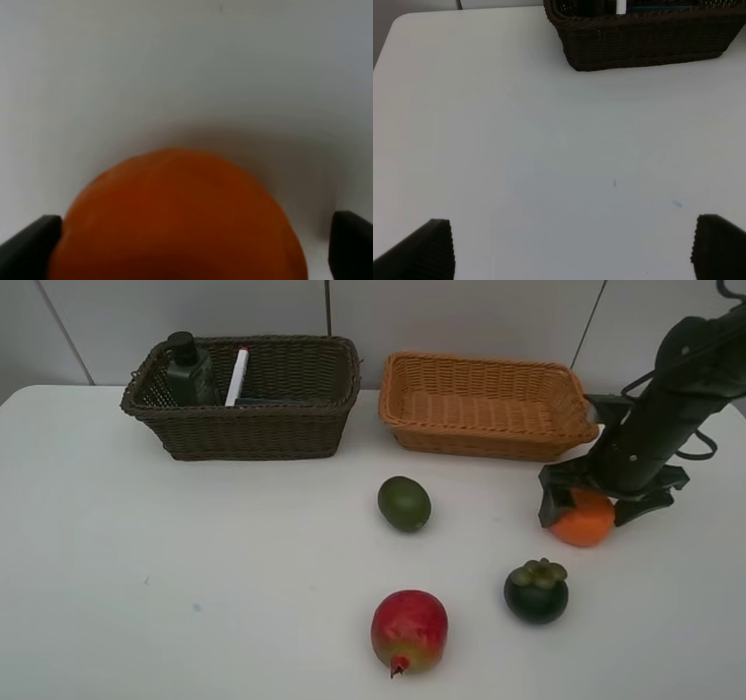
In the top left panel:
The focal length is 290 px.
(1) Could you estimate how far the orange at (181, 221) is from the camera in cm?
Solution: 8.3 cm
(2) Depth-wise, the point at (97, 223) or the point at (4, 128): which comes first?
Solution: the point at (97, 223)
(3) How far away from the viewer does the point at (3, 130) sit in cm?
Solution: 12.7 cm
